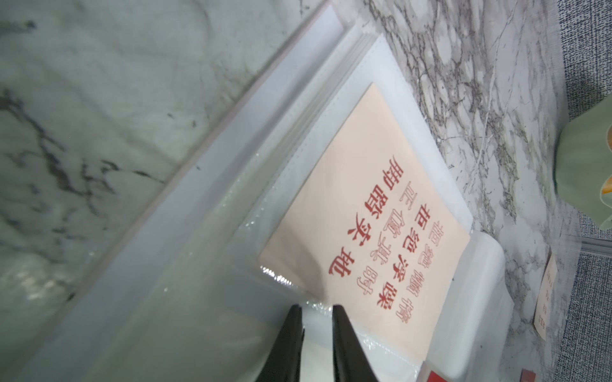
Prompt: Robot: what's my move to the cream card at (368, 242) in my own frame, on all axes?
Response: 1.2 in to the right; 0.5 in up; 1.2 in forward

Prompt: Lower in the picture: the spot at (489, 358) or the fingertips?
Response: the spot at (489, 358)

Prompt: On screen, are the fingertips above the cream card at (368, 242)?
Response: no

